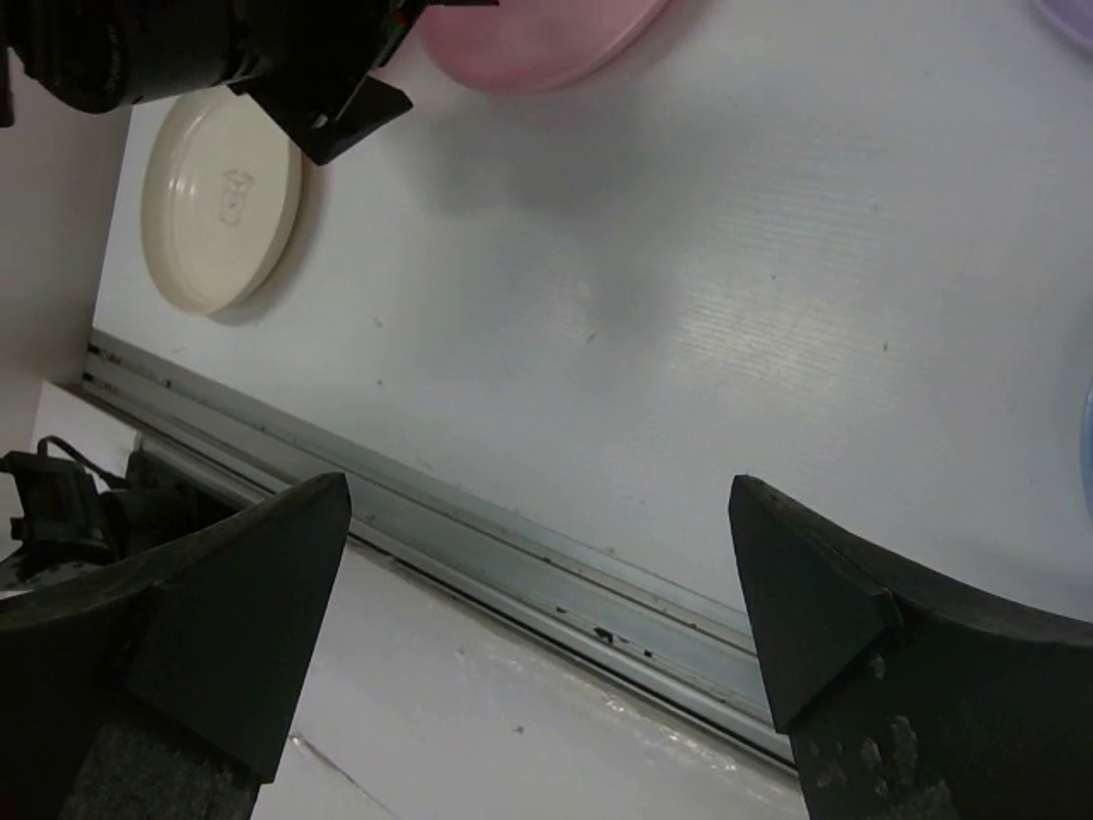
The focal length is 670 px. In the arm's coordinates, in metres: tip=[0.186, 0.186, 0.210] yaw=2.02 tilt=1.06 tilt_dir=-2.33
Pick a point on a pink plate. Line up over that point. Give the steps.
Pink plate: at (518, 46)
Going straight down, the gripper lands at: (774, 477)
Gap right in the picture ≈ -0.143 m
Gap up in the picture ≈ 0.254 m
Picture right, in the arm's axes = (cos(yaw), sin(yaw)) = (cos(2.02), sin(2.02)) = (-0.434, 0.901)
Picture up, in the arm's axes = (-sin(yaw), cos(yaw)) = (-0.901, -0.434)
Move = gap right * picture right + gap up * picture up = -0.143 * (-0.434, 0.901) + 0.254 * (-0.901, -0.434) = (-0.167, -0.239) m
New position = tip + move = (0.186, 0.186) + (-0.167, -0.239) = (0.019, -0.053) m
Length of the move = sqrt((-0.167)^2 + (-0.239)^2) = 0.292 m
Already lined up (within 0.02 m)? 0.292 >= 0.02, so no
